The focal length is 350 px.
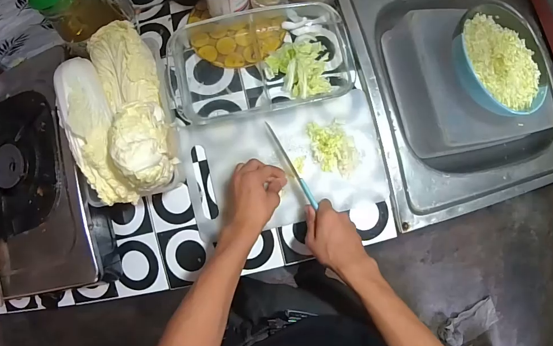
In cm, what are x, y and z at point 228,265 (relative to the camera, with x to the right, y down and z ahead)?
(-6.0, 11.5, 41.7)

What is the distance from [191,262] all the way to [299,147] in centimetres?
26.2

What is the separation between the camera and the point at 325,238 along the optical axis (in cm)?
46.9

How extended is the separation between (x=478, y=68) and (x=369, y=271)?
1.237ft

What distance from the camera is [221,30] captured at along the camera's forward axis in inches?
22.37

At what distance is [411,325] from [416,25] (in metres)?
0.499

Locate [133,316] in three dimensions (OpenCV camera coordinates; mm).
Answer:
(-610, 603, 1281)

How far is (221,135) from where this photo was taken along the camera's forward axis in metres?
0.562

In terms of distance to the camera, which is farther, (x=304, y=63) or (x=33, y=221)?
(x=304, y=63)

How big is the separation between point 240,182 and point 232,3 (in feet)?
0.940

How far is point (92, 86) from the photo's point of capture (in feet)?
1.320

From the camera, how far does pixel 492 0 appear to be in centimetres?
61.2

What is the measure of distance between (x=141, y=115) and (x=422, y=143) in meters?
0.507

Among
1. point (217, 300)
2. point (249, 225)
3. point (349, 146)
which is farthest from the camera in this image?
point (349, 146)

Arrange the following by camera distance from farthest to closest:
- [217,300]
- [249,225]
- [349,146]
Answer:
[349,146], [249,225], [217,300]

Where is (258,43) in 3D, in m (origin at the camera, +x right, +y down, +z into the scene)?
(-0.030, -0.225, 0.570)

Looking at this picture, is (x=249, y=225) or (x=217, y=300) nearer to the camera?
(x=217, y=300)

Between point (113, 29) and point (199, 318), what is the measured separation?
401 millimetres

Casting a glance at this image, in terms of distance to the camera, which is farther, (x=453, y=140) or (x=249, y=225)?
(x=453, y=140)

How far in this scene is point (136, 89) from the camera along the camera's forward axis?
1.451ft

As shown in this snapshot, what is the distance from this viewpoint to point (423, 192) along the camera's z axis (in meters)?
0.568

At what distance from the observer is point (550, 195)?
59.62 inches

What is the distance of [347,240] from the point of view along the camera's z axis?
462 millimetres
